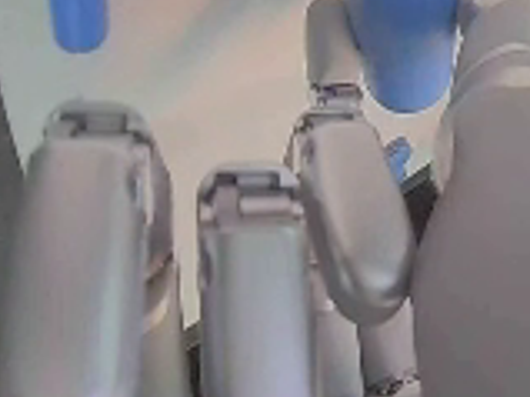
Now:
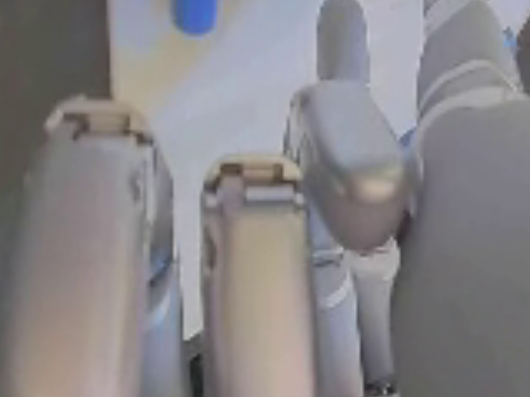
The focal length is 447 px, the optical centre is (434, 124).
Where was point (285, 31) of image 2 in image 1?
[217, 40]
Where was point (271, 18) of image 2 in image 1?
[197, 24]
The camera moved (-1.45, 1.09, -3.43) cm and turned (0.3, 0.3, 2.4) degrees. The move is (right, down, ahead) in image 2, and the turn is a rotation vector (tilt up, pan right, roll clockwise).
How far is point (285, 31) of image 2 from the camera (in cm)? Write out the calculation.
In image 1: (217, 40)
Lens distortion: too large to triangulate
Depth ≈ 17.3 cm
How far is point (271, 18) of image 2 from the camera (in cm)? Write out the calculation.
In image 1: (197, 24)
Lens distortion: too large to triangulate
Depth ≈ 16.2 cm
